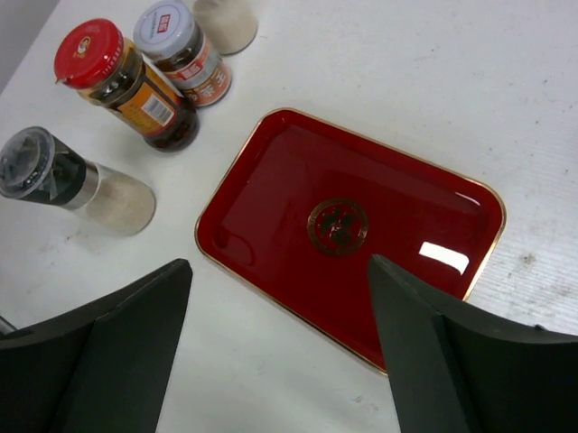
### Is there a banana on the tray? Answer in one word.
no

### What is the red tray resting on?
a white surface

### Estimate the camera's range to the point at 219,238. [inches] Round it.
14 inches.

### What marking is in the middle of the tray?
a round emblem

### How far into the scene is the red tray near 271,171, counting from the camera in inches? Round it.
14 inches.

